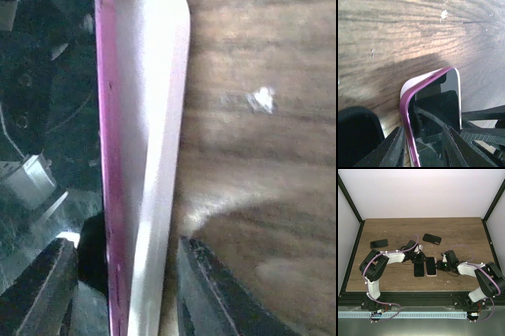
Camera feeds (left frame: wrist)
**my fingertips and the phone @ (6,85): how far apart?
A. 10.7 cm B. 5.6 cm**
B. 5.6 cm

